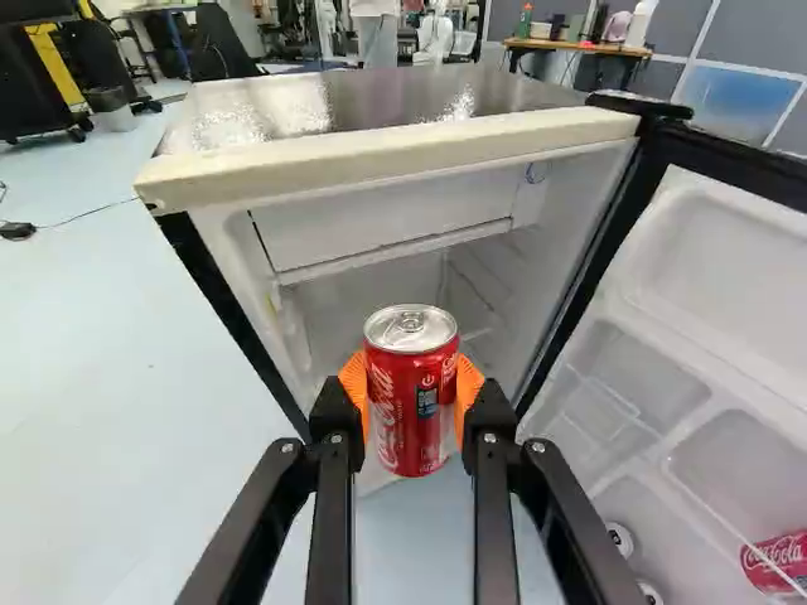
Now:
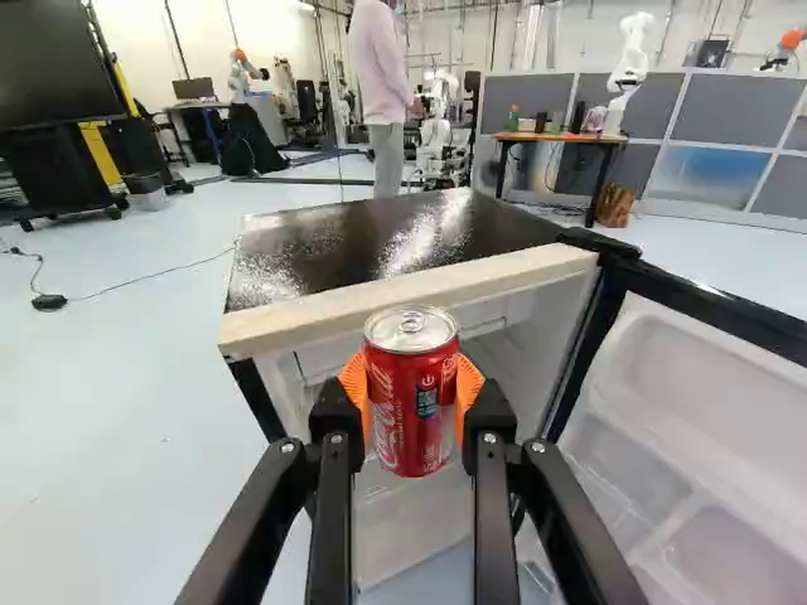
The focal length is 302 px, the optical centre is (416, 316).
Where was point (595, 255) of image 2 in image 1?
[634, 119]
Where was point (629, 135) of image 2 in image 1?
[654, 48]
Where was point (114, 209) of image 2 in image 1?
[77, 131]
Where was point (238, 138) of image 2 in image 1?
[208, 45]
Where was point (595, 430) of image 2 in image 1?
[608, 335]
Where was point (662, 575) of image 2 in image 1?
[659, 482]
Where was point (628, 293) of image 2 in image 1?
[671, 166]
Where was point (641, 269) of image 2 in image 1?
[691, 132]
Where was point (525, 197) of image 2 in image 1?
hidden
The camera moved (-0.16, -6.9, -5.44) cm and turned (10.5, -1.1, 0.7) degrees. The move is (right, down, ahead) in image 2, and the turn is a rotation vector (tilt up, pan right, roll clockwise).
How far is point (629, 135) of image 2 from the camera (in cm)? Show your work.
Same point in image 1: (654, 48)
Lens distortion: too large to triangulate
Estimated depth ≈ 278.2 cm
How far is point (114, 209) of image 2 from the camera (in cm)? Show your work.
Same point in image 1: (77, 131)
Lens distortion: too large to triangulate
Estimated depth ≈ 307.7 cm
